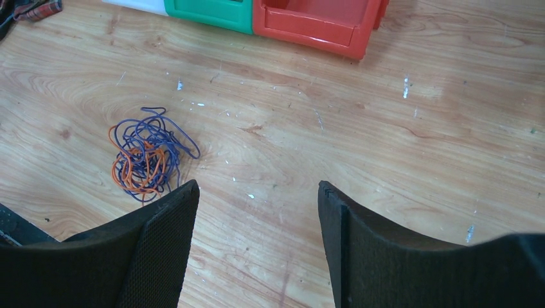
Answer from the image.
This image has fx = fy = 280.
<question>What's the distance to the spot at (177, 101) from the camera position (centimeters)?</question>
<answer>roughly 33.3 cm</answer>
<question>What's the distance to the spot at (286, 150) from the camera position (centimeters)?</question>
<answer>roughly 28.2 cm</answer>
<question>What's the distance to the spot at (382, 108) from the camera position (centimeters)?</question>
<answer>roughly 26.9 cm</answer>
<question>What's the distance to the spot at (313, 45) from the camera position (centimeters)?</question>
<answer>roughly 27.6 cm</answer>
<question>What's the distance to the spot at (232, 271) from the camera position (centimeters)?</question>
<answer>roughly 26.4 cm</answer>
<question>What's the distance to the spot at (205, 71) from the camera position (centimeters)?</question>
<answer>roughly 33.3 cm</answer>
